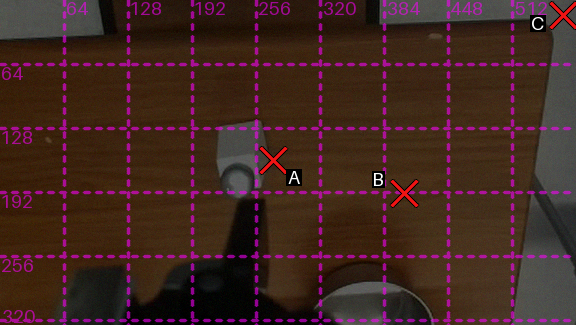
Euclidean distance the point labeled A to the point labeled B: 11.9 cm
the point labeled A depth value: 51.4 cm
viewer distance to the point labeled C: 125.1 cm
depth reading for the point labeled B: 53.0 cm
